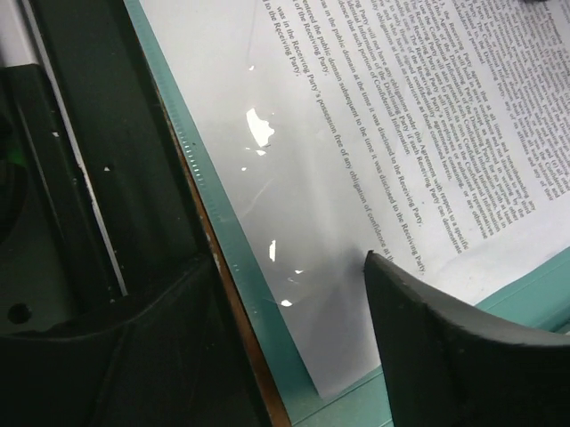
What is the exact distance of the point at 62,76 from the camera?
0.427ft

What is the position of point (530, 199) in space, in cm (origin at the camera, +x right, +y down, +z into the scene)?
(12.9, -1.1, 18.8)

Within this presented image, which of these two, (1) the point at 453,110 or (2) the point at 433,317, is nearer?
(2) the point at 433,317

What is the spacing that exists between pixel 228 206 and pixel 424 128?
0.342 feet

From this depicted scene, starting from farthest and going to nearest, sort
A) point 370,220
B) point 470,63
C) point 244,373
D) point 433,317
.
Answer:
point 470,63, point 370,220, point 244,373, point 433,317

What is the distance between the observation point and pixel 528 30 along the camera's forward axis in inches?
7.84

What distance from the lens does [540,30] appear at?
0.662ft

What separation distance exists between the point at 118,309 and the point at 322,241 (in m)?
0.09

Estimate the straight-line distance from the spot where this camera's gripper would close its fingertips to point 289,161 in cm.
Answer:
4.3

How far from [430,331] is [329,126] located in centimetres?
10.5

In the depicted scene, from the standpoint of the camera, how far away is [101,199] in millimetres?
130

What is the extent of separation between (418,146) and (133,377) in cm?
15.3

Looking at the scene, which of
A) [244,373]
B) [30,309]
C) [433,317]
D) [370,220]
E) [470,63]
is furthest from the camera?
[470,63]

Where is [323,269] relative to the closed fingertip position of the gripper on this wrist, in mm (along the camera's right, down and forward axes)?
(15, 4, 1)

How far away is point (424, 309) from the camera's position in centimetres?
8.5

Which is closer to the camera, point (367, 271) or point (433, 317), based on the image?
point (433, 317)

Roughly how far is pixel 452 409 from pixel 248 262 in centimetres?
9.1

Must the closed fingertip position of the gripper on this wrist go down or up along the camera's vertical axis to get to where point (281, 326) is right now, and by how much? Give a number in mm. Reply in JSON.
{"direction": "down", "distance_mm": 26}

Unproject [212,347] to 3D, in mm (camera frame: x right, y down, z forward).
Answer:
(-31, 50, 135)

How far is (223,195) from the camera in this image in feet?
0.47

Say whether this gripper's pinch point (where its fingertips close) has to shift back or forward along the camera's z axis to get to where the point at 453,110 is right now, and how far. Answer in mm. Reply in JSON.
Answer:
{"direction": "forward", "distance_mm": 30}

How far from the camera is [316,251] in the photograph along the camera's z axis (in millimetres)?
151

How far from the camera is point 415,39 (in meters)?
0.18

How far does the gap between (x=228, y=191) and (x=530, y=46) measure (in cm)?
19.3

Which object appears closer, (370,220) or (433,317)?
(433,317)

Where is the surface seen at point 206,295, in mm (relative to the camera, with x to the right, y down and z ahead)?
(-32, 29, 132)

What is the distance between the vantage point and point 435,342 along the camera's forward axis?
0.246 feet
